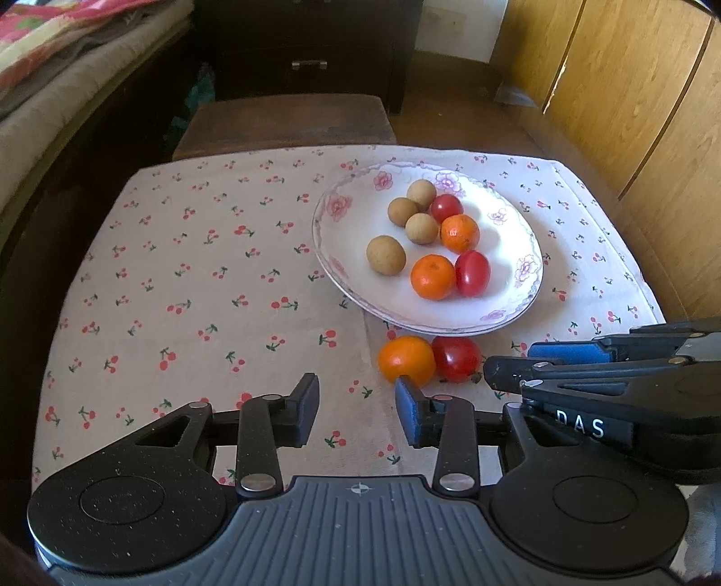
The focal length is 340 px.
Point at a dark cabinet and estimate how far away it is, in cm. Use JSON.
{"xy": [311, 50], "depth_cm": 67.8}
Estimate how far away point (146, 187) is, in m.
0.30
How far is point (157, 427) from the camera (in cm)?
7.7
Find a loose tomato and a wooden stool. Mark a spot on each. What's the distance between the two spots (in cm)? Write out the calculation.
Loose tomato: at (456, 359), depth ≈ 20.2 cm
Wooden stool: at (284, 122), depth ≈ 38.0 cm
Gap across the image ≈ 30.9 cm
Depth gap = 38.0 - 20.2 = 17.8 cm
Distance = sqrt(gap across the image^2 + depth gap^2) = sqrt(30.9^2 + 17.8^2) = 35.7 cm
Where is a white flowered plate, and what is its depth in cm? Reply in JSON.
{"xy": [343, 244], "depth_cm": 25.8}
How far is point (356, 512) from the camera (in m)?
0.05
